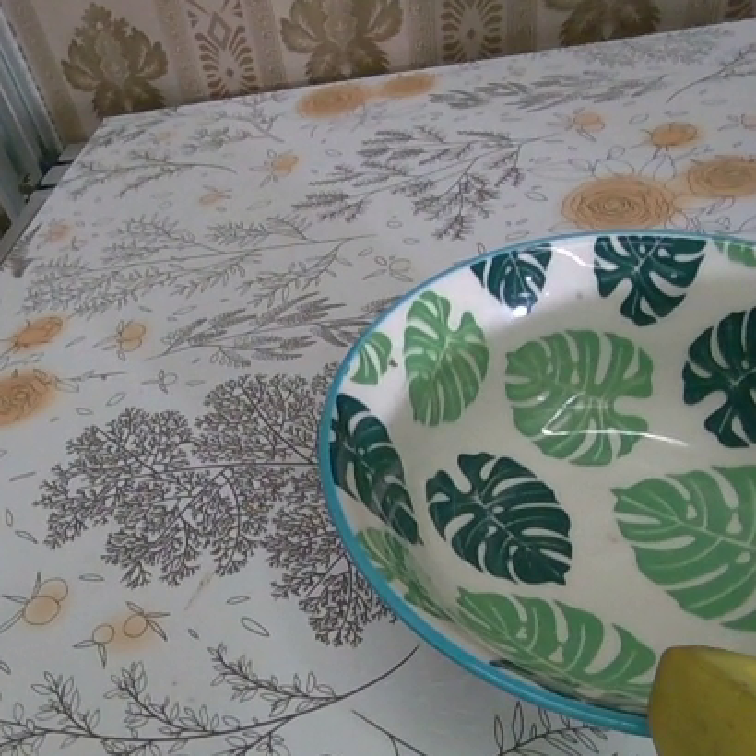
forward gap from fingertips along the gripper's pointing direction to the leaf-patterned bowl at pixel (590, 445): 10cm
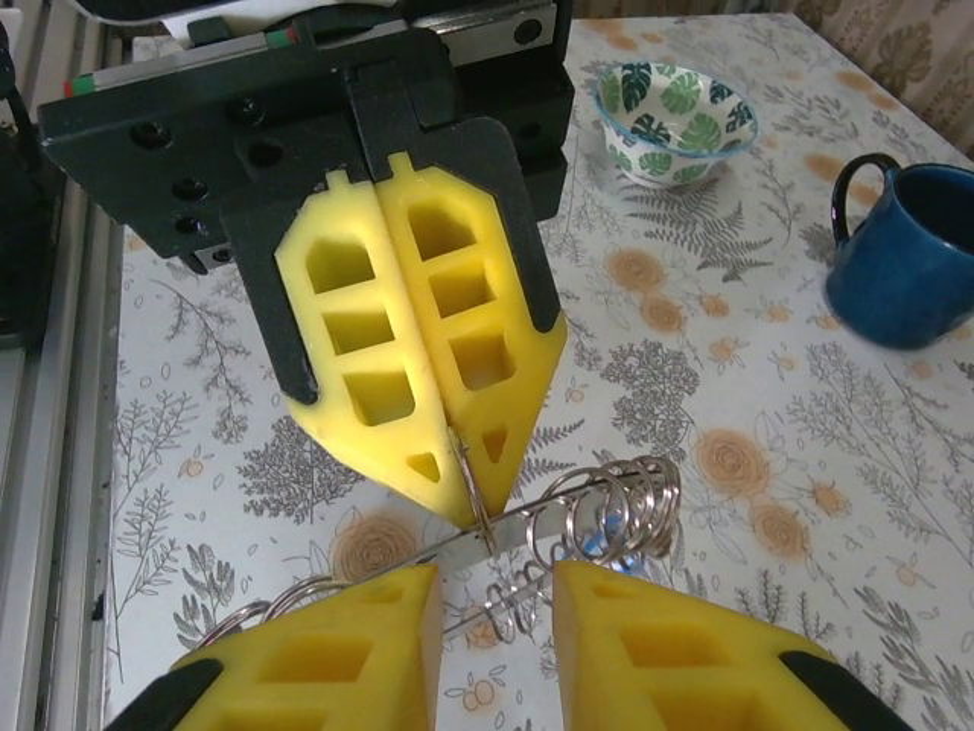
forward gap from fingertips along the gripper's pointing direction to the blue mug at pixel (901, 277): 27cm
